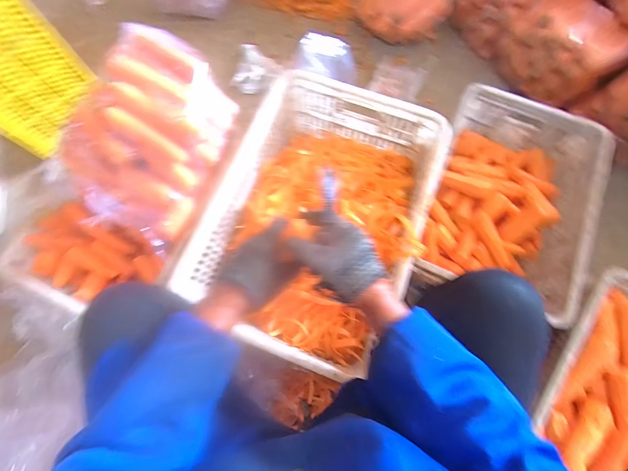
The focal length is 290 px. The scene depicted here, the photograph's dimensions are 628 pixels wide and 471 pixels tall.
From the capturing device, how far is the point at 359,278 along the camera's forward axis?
13.60 inches

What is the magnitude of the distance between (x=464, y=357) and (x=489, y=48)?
124.6 cm

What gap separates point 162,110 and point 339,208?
16.07 inches

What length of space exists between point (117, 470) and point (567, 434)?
27.72 inches

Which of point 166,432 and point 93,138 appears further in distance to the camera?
point 93,138

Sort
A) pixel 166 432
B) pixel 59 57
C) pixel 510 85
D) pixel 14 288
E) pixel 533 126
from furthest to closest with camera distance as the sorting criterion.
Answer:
pixel 510 85, pixel 59 57, pixel 533 126, pixel 14 288, pixel 166 432

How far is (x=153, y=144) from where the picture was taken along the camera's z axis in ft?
1.861

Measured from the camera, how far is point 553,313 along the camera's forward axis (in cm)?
60.6

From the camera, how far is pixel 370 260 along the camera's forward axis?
354 mm

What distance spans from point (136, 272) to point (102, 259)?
102 millimetres

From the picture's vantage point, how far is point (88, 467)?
0.254m

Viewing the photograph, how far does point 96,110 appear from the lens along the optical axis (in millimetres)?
540

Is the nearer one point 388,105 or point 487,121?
point 388,105

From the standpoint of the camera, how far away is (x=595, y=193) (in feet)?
2.265

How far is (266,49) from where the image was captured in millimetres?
1326

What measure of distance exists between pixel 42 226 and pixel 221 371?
0.620 meters

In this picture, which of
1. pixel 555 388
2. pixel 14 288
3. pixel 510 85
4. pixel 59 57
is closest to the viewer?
pixel 555 388

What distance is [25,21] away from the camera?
0.756 meters

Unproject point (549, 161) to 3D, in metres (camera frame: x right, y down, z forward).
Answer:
(0.670, -0.211, 0.820)

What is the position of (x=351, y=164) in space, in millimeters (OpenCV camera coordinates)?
(99, -187, 752)

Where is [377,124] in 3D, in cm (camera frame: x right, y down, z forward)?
(16.7, -29.3, 75.9)

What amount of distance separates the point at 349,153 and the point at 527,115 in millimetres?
474

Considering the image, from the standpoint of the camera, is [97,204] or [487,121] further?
[487,121]
